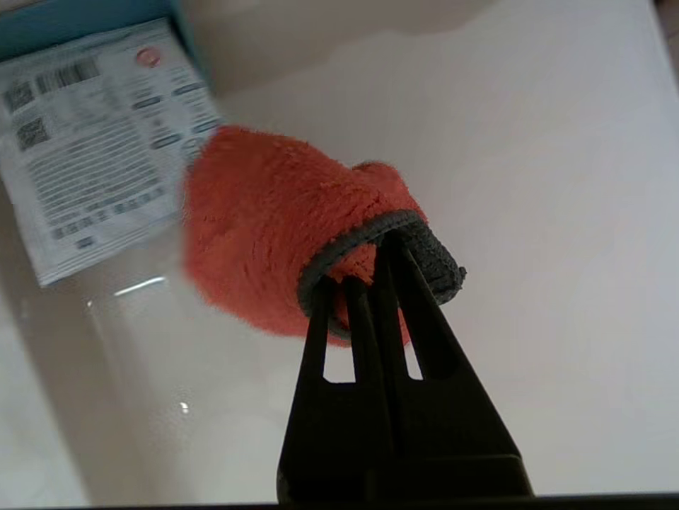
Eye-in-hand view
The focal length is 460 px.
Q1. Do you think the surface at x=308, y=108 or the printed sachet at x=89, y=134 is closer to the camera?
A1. the printed sachet at x=89, y=134

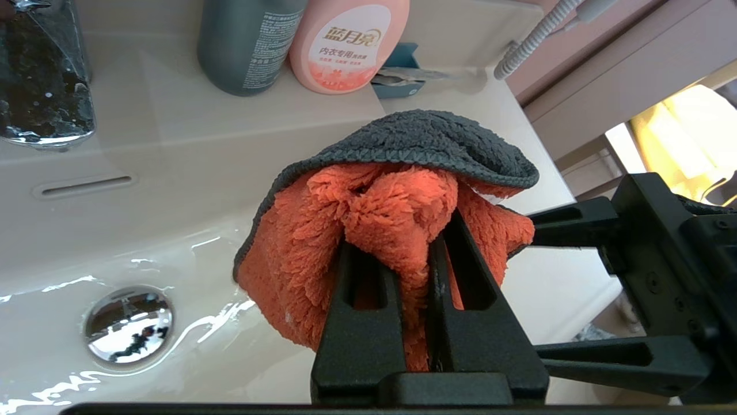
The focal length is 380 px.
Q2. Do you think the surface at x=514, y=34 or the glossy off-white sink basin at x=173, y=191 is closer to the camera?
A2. the glossy off-white sink basin at x=173, y=191

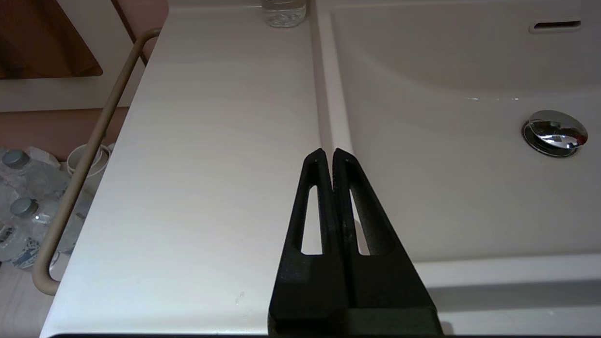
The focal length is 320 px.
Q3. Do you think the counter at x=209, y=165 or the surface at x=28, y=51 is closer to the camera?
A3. the counter at x=209, y=165

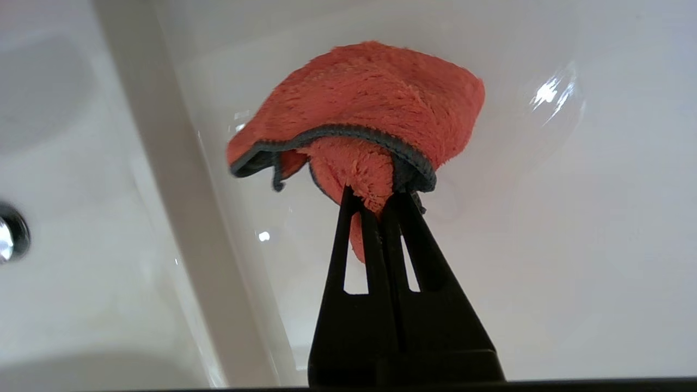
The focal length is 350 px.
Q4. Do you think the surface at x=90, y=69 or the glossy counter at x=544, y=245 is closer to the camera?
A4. the surface at x=90, y=69

